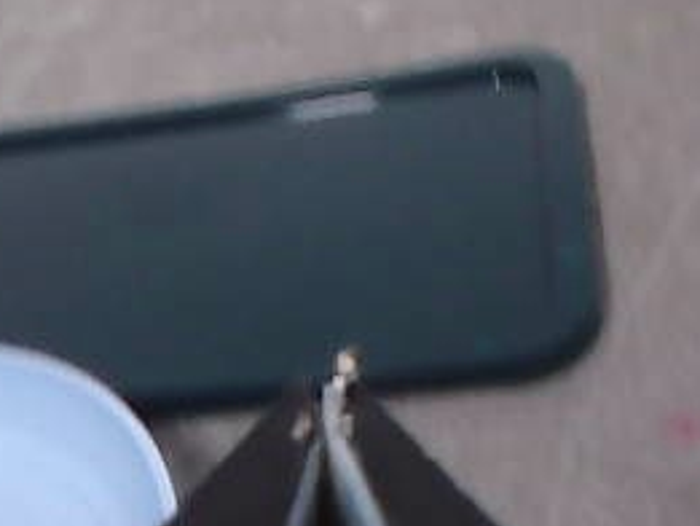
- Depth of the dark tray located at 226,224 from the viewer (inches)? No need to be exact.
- 15 in
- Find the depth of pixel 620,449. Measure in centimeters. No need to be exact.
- 29 cm
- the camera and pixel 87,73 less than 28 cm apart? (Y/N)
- N
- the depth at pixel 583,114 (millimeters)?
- 394 mm
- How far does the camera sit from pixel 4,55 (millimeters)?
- 544 mm
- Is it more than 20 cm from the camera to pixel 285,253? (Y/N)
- Y
